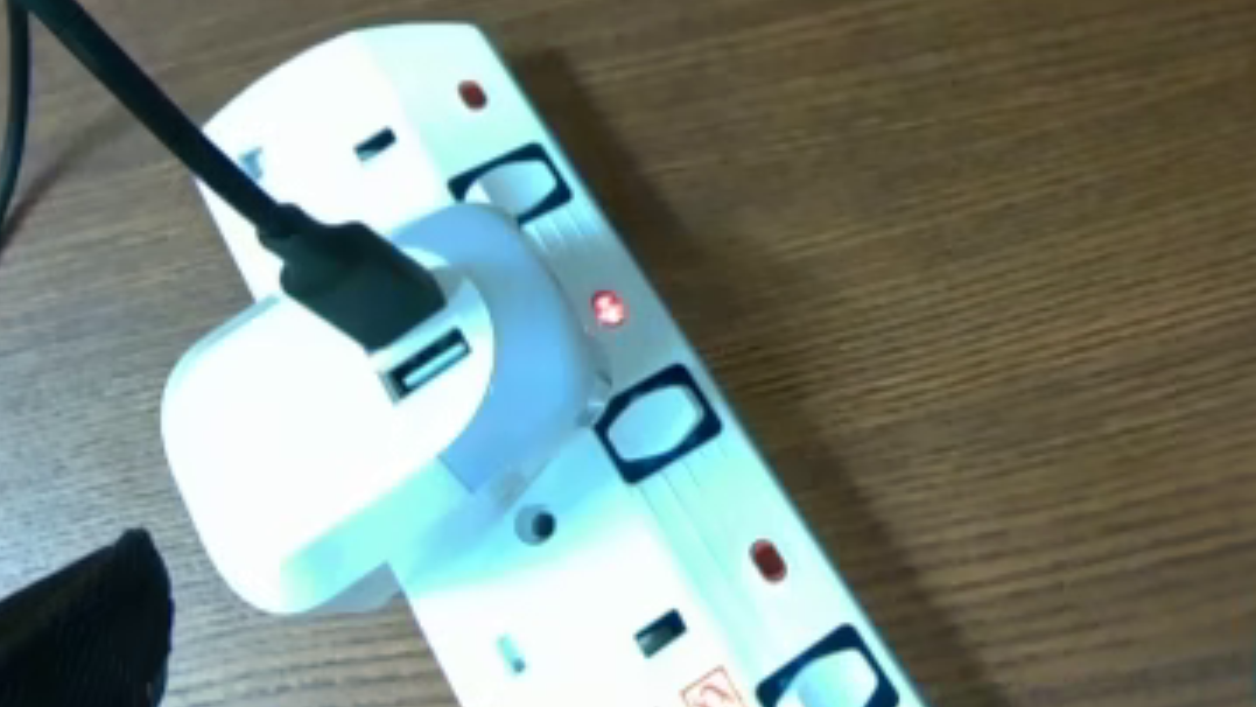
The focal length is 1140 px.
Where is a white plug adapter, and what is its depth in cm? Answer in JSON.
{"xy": [351, 456], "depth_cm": 17.4}
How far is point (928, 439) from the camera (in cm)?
21.9
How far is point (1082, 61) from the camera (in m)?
0.241
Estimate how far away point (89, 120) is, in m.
0.267
